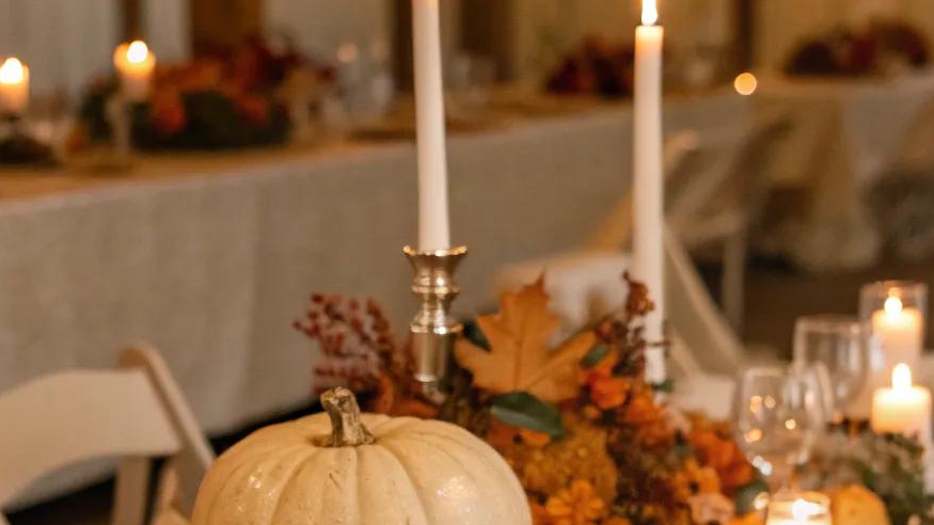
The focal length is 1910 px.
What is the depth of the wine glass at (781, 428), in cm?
201.4
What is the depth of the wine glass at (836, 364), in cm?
225.0
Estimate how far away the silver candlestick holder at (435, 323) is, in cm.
163.2
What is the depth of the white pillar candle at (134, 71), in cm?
498.4
